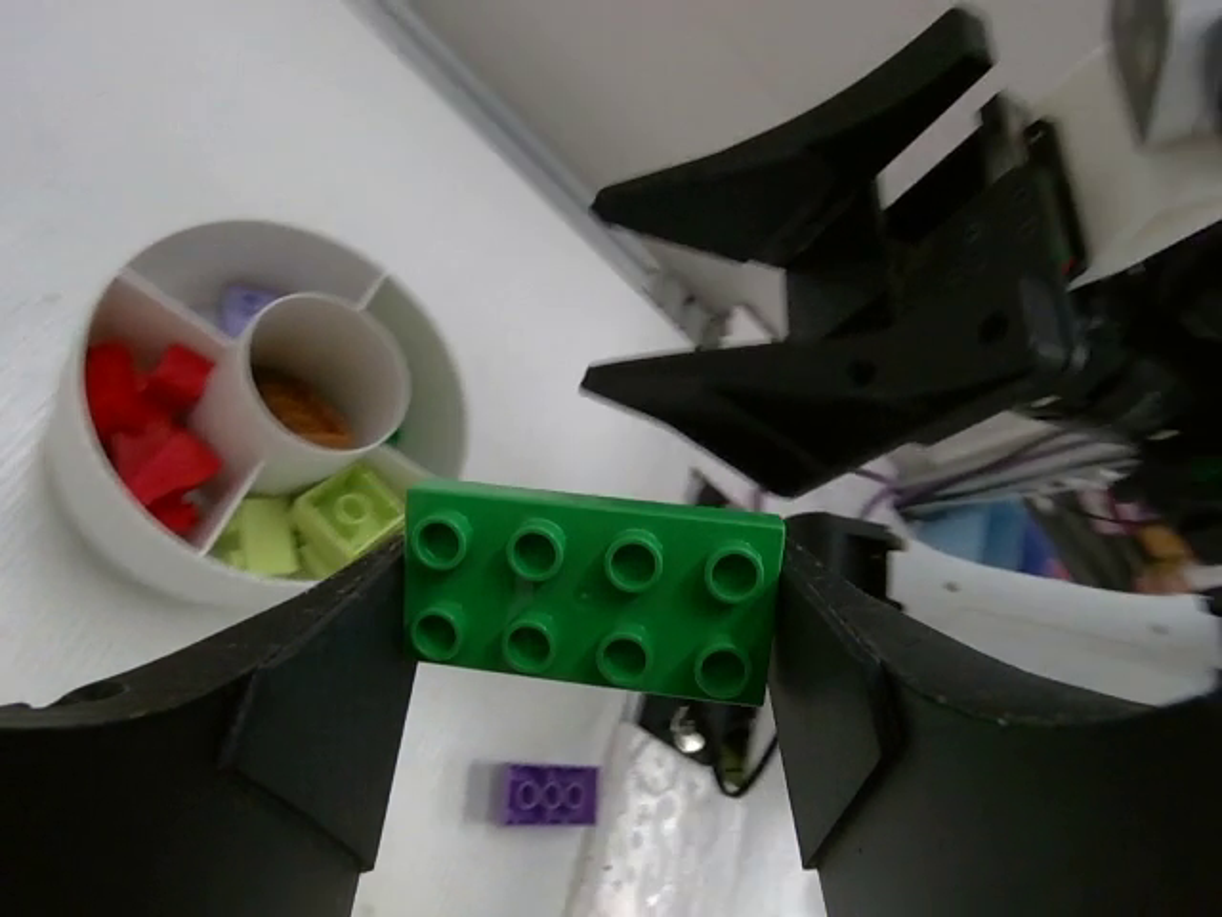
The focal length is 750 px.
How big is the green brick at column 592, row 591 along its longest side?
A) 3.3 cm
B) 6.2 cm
B

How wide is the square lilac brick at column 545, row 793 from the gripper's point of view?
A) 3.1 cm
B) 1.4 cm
A

